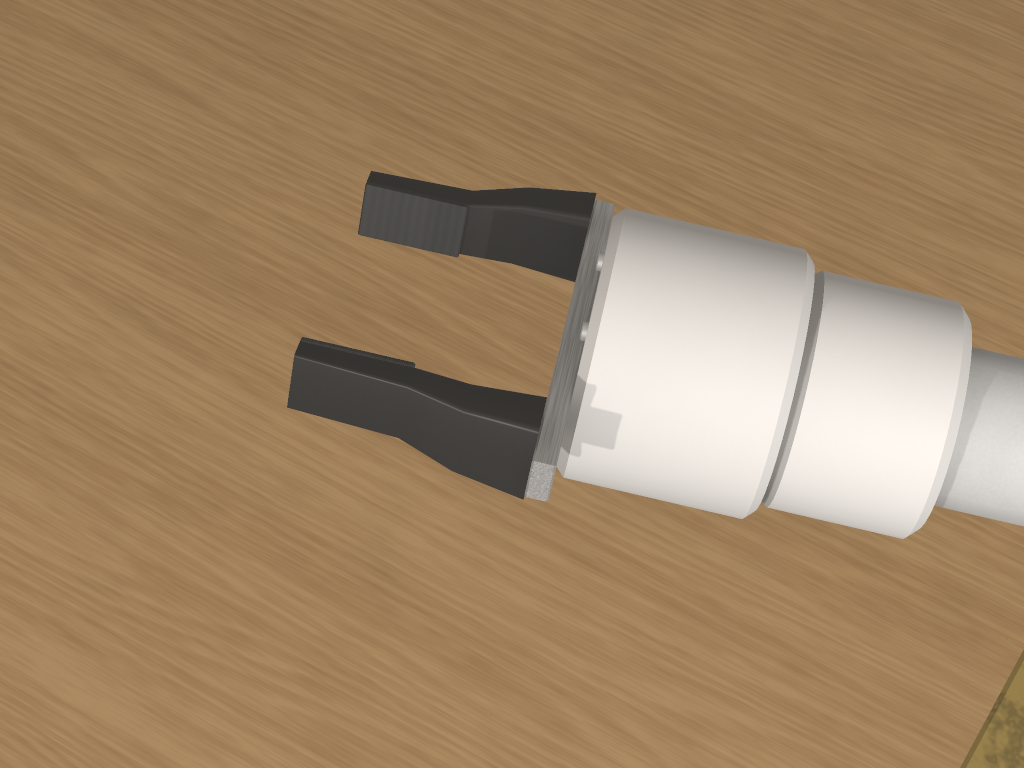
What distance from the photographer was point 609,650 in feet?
5.91

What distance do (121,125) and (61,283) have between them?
200 mm

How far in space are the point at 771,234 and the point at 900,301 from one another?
1518 mm

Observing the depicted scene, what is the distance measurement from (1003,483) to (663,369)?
0.09 m

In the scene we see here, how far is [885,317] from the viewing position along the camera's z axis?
554 millimetres

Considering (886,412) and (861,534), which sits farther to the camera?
(861,534)

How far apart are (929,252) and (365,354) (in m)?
1.58

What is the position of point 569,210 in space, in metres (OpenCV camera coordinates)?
(0.016, -0.048, 0.609)

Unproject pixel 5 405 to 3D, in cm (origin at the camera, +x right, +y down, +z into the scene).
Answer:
(-44.6, 1.9, 192.9)

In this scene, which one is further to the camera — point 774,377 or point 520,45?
point 520,45

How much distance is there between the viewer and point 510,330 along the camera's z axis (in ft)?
6.54

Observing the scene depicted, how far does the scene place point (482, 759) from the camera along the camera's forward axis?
1740 millimetres

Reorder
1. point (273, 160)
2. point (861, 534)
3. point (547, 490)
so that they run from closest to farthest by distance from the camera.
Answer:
point (547, 490) < point (861, 534) < point (273, 160)

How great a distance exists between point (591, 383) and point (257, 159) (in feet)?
5.25

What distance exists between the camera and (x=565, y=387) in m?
0.55

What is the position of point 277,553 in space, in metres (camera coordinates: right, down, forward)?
(-0.198, 0.143, 1.847)

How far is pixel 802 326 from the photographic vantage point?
545 mm

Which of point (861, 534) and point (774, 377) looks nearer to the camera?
point (774, 377)

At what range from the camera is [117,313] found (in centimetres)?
199.2

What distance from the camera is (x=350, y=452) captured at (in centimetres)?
190.9

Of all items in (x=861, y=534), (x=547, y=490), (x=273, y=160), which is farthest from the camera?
(x=273, y=160)

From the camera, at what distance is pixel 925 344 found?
0.55 metres

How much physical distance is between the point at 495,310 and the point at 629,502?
0.24 metres
